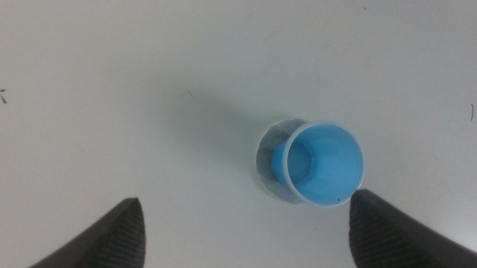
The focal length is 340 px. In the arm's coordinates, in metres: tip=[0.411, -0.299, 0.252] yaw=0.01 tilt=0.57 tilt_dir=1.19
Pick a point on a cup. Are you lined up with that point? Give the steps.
Cup: at (317, 162)
Spot straight below the gripper: (194, 196)
Error right in the picture ≈ 0.128 m
Error up in the picture ≈ 0.029 m
Picture right, in the arm's axes = (cos(yaw), sin(yaw)) = (cos(0.01), sin(0.01)) = (1.000, 0.010)
Picture up, in the arm's axes = (-sin(yaw), cos(yaw)) = (-0.010, 1.000)
Move = error right · picture right + error up · picture up = 0.128 · (1.000, 0.010) + 0.029 · (-0.010, 1.000) = (0.128, 0.030) m
Target = tip + move = (0.411, -0.299) + (0.128, 0.030) = (0.539, -0.269) m
Length of the move = √(0.128² + 0.030²) = 0.131 m
Lined up (within 0.02 m)? 0.131 ≥ 0.02, so no
